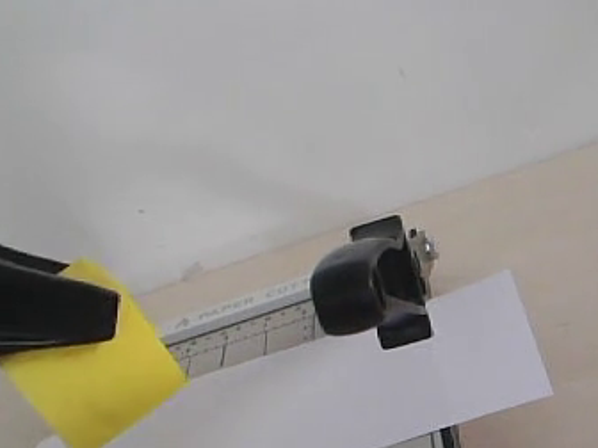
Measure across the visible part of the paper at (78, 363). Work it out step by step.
True size ~ 5.7 cm
Edges: (30, 401), (142, 313)
Apparent size = sqrt((142 - 30)**2 + (401 - 313)**2) = 142 px
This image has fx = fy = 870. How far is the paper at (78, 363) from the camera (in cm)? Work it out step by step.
Distance from the camera = focal length * true size / apparent size = 870 * 5.7 / 142 = 34.9 cm
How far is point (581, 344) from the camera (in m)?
0.472
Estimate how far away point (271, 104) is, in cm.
62.7
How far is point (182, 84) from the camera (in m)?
0.617
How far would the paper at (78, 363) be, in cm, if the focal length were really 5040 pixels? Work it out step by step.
Distance from the camera = focal length * true size / apparent size = 5040 * 5.7 / 142 = 202.3 cm
